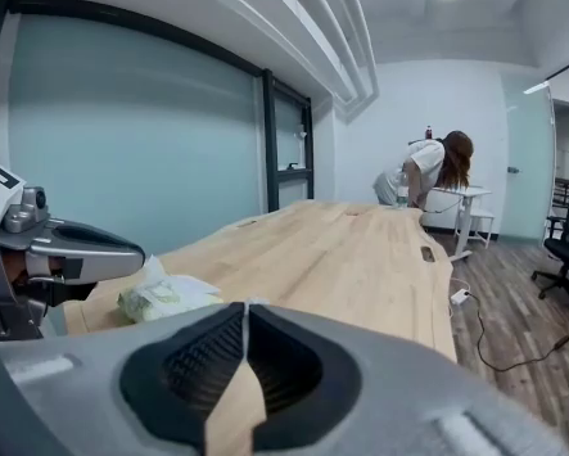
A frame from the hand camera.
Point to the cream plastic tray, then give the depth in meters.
This photo doesn't show any cream plastic tray.
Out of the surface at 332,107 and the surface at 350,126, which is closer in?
Of the surface at 350,126 and the surface at 332,107, the one nearer the lens is the surface at 332,107.
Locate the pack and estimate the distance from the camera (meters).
166,298, 0.24m
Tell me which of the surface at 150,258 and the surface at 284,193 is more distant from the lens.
Between the surface at 150,258 and the surface at 284,193, the more distant from the lens is the surface at 284,193.
